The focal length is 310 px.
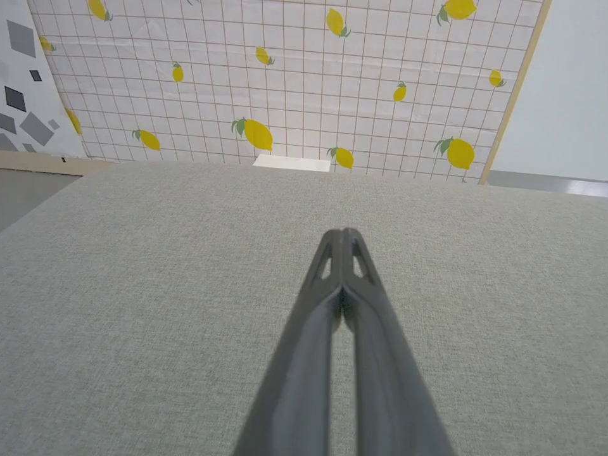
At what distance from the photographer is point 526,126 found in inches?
37.08

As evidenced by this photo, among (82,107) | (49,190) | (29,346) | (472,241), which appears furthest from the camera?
(49,190)

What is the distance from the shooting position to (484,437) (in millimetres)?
160

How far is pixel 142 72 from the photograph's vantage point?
84.6 cm

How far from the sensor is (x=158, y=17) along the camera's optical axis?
29.73 inches

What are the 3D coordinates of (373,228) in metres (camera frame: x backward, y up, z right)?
(-0.302, 0.000, 0.068)

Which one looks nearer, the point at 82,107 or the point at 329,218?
the point at 329,218

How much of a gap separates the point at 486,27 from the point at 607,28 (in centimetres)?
44.7

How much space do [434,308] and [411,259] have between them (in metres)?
0.053

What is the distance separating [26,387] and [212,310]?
0.367 ft

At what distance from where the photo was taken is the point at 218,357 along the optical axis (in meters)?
0.201

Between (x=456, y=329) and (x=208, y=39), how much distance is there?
854 millimetres

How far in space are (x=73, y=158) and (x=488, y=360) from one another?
1278mm

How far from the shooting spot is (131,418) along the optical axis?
177 mm

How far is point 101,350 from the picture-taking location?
0.682ft

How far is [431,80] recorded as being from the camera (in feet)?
2.457

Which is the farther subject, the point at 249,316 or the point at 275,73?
the point at 275,73

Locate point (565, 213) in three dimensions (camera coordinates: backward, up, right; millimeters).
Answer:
(-337, 17, 309)

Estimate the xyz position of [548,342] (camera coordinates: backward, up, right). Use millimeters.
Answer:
(-201, -80, 170)

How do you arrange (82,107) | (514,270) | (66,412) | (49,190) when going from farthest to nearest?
(49,190), (82,107), (514,270), (66,412)

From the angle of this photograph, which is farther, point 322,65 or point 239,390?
point 322,65

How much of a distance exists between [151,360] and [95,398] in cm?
3.3

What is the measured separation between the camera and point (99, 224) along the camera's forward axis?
32.1 centimetres
